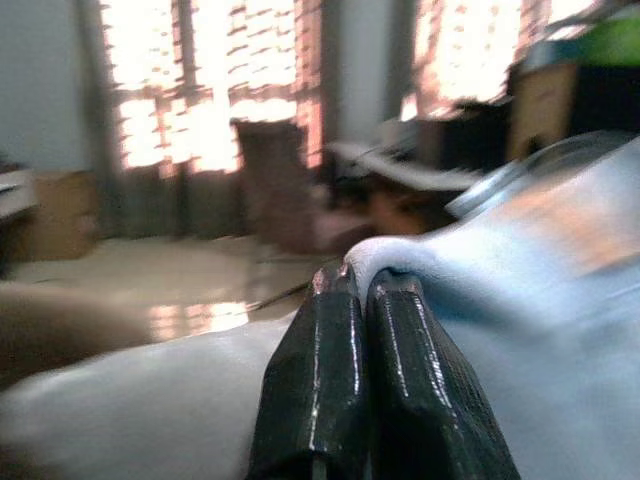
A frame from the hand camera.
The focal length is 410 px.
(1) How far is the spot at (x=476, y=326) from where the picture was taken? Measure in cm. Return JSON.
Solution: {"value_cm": 9.8}
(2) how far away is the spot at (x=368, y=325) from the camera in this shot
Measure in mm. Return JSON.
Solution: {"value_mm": 76}
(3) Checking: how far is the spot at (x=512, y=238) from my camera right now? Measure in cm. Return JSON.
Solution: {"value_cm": 12.0}
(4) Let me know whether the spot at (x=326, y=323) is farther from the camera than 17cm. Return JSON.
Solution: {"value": false}
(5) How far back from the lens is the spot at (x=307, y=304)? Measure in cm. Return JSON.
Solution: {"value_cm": 7.6}
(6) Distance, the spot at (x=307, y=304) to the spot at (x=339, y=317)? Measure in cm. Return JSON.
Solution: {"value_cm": 0.8}
